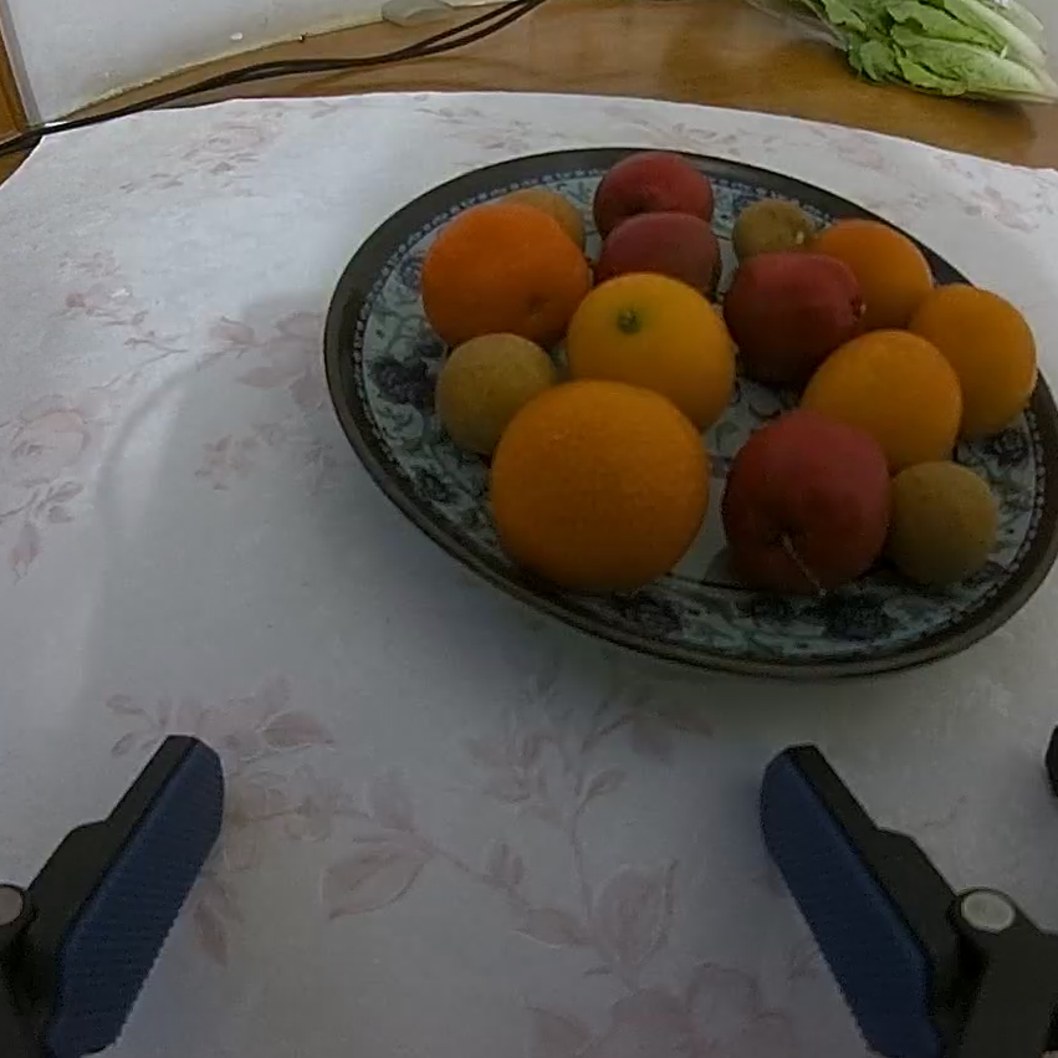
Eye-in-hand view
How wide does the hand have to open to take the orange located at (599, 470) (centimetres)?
Around 3.5 cm.

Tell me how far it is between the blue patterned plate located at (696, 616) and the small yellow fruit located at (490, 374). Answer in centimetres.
Around 5.7 cm.

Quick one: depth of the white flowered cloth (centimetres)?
Around 9.5 cm.

